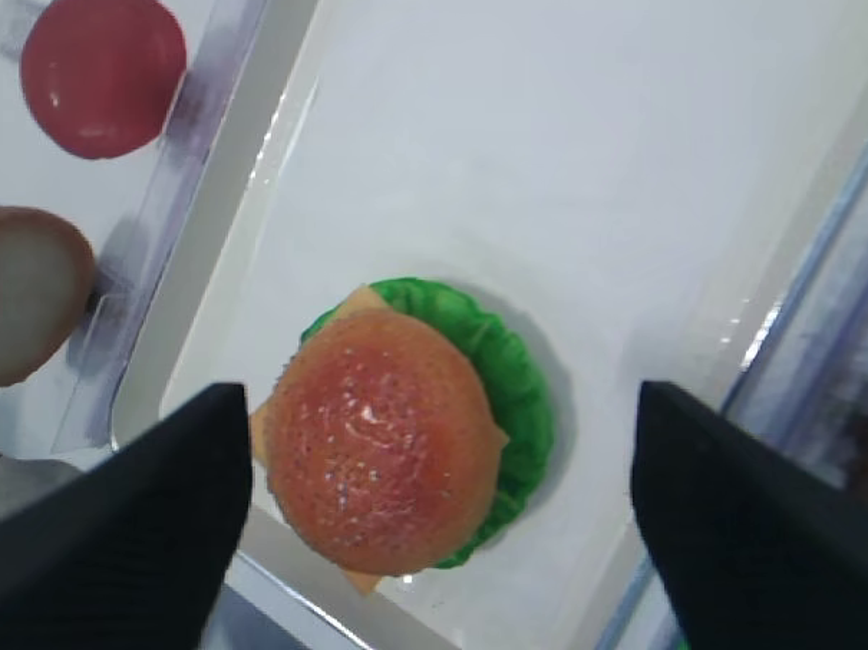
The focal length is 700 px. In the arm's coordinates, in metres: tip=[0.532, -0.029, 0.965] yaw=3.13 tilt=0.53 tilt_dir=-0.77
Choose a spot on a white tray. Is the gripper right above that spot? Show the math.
White tray: at (551, 141)
Going straight down, the gripper lands at: (610, 337)
Gap right in the image ≈ -0.026 m
Gap up in the image ≈ 0.081 m
Image right, in the arm's axes = (cos(yaw), sin(yaw)) = (cos(3.13), sin(3.13)) = (-1.000, 0.012)
Image up, in the arm's axes = (-sin(yaw), cos(yaw)) = (-0.012, -1.000)
Move = gap right × image right + gap up × image up = -0.026 × (-1.000, 0.012) + 0.081 × (-0.012, -1.000) = (0.025, -0.081) m
Target = tip + move = (0.532, -0.029) + (0.025, -0.081) = (0.557, -0.110) m
Length of the move = √(0.025² + (-0.081)²) = 0.085 m
Lined up (within 0.02 m)? 0.085 ≥ 0.02, so no
